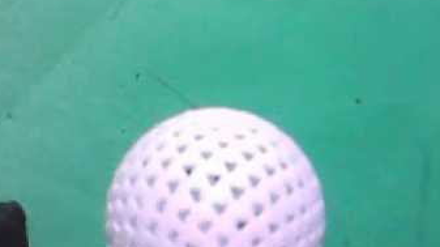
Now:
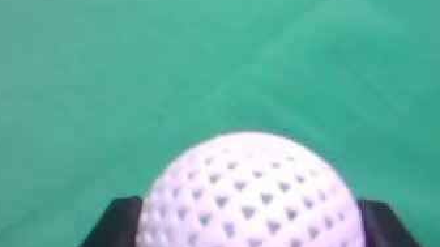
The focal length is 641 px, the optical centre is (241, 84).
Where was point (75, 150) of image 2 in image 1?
out of view
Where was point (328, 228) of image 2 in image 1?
moved
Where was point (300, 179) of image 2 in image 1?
moved
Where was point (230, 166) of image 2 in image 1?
moved
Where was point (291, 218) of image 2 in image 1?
moved
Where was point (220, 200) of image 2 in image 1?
moved
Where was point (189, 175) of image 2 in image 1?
moved
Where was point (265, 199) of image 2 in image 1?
moved
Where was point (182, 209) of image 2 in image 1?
moved
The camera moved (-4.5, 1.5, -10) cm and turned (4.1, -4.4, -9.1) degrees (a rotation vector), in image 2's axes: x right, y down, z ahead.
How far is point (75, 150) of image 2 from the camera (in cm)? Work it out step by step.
Match in image 1: out of view, so can't triangulate
Estimated depth ≈ 23.4 cm
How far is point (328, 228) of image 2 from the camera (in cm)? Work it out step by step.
Match in image 1: it moved, so can't triangulate
Estimated depth ≈ 9.4 cm
